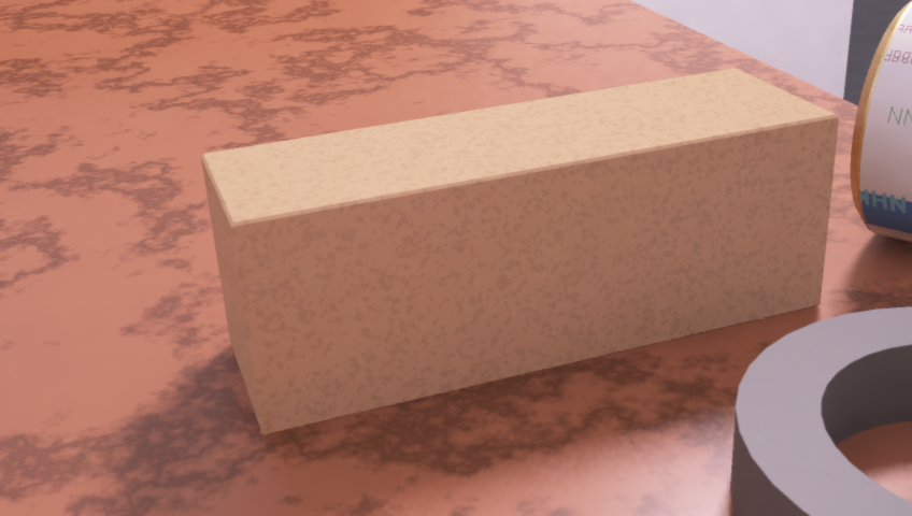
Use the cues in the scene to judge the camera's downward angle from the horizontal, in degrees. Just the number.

26

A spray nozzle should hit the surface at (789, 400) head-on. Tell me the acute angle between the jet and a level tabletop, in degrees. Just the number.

90

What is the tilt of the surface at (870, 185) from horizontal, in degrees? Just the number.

73

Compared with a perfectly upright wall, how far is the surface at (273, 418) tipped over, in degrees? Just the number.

0

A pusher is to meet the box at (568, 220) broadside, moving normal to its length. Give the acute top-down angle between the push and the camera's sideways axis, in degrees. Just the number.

72

